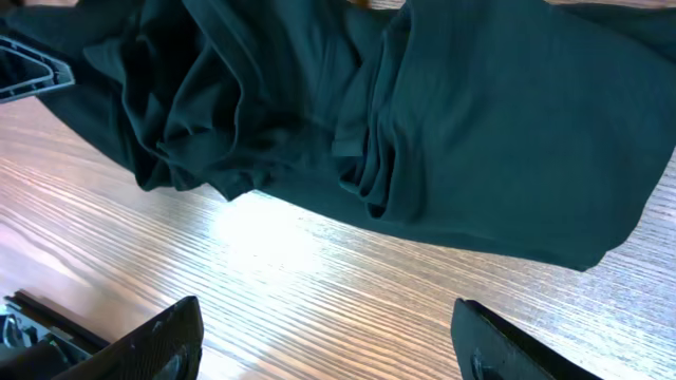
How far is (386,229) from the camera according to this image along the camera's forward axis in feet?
0.83

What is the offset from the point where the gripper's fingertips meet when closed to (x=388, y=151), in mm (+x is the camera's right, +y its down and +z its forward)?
(33, -58, 117)

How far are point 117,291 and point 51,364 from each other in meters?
0.15

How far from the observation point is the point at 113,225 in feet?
1.29

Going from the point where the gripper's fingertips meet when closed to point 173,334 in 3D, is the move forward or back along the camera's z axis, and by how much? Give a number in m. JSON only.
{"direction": "back", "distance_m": 0.019}

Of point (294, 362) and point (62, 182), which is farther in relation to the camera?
point (62, 182)

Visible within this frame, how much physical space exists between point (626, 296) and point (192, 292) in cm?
37.6

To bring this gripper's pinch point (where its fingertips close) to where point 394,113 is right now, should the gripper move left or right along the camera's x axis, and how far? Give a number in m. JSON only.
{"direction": "right", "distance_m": 0.035}

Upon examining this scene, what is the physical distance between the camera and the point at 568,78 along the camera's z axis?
0.18m

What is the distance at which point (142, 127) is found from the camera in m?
0.23

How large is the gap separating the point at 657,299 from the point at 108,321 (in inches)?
22.61

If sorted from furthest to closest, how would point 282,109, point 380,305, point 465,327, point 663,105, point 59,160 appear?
point 59,160 > point 380,305 > point 282,109 > point 663,105 > point 465,327

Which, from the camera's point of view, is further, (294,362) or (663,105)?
(294,362)

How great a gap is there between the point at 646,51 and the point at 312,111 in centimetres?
18.0

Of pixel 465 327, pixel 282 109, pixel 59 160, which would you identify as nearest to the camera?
pixel 465 327

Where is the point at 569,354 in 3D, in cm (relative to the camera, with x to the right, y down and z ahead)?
(16.2, 11.4, 23.3)

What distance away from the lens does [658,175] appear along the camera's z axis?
0.18 meters

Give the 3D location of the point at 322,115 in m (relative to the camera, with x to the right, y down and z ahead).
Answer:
(-0.008, -0.049, 0.229)

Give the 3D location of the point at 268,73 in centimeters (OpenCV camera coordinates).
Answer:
(-4.1, -7.2, 21.2)

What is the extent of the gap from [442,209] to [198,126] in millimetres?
166

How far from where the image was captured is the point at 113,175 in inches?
14.55

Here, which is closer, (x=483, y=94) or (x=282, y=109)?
(x=483, y=94)

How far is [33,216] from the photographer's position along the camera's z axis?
0.46 meters

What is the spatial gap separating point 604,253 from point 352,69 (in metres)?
0.19

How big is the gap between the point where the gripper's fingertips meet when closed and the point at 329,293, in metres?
0.21

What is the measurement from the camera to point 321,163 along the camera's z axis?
0.24 m

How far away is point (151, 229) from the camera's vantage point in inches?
14.55
